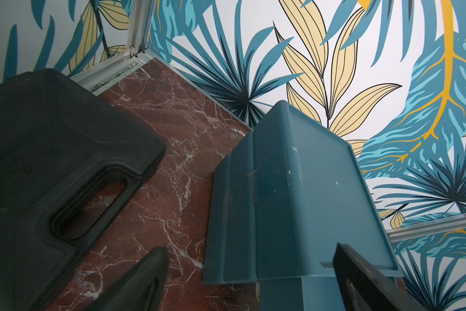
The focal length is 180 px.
gripper lateral delta to the flat black case at pixel (54, 138) (mm; positive means right):
-236
gripper-frame vertical shift to the flat black case at pixel (54, 138) (mm; use signs: + is up):
7
the flat black case at pixel (54, 138) approach depth from the jaw tips (mm):
134
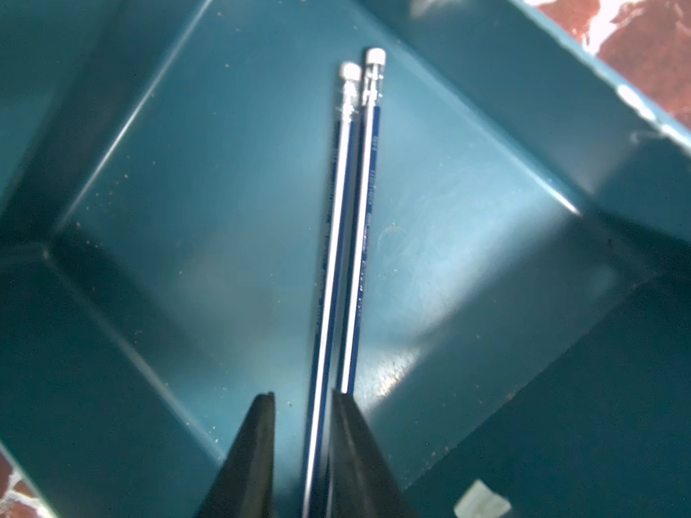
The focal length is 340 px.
gripper lateral delta to the open drawer at pixel (211, 230) (mm; use signs: + is right):
-40
gripper-frame vertical shift to the open drawer at pixel (211, 230) (mm; use signs: + is up):
16
the open drawer at pixel (211, 230) approach depth from the jaw tips (mm):
69
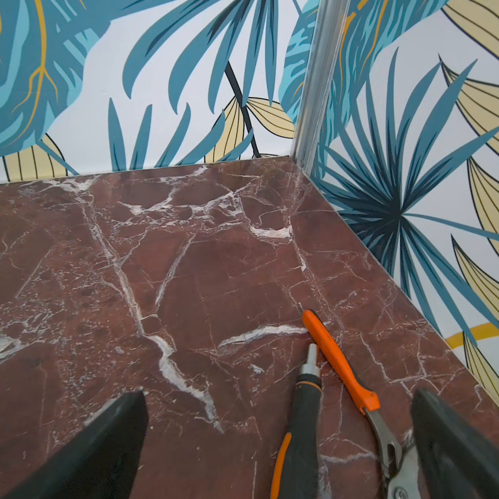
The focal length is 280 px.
gripper lateral delta to the black-and-orange screwdriver at pixel (301, 414) (mm; count right as positive):
20
gripper-frame vertical shift to the black-and-orange screwdriver at pixel (301, 414) (mm; positive means up):
-139
the black-and-orange screwdriver at pixel (301, 414) approach depth from the jaw tips (mm):
91
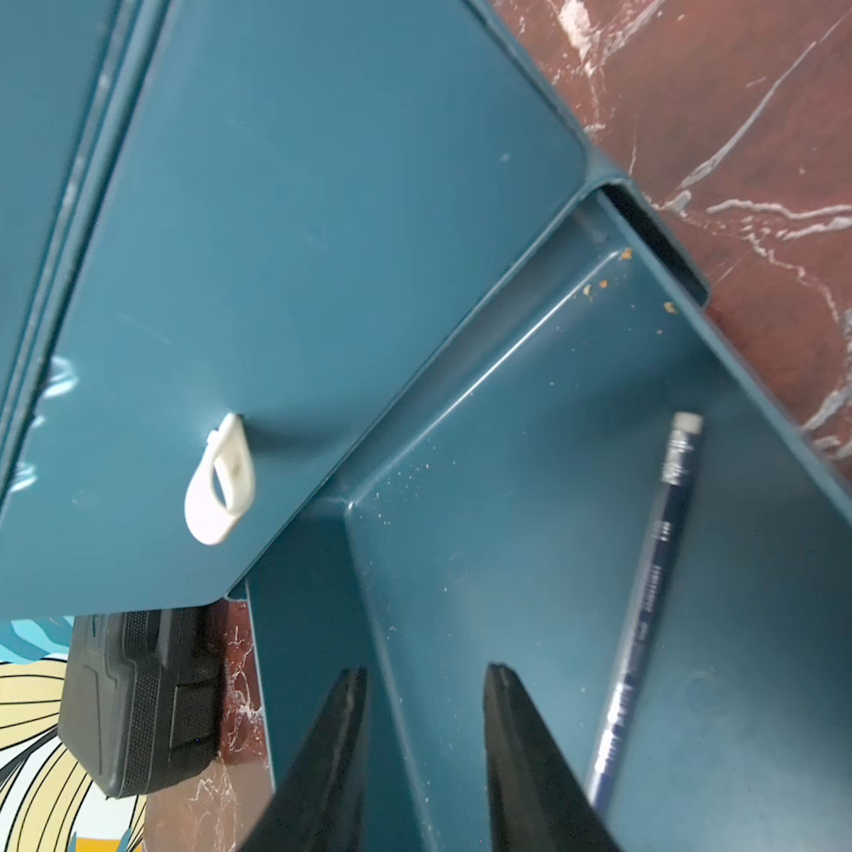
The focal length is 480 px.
gripper lateral delta to the dark pencil at pixel (648, 581) (mm; use signs: + is right):
66
the dark pencil at pixel (648, 581) approach depth from the jaw tips (mm):
45
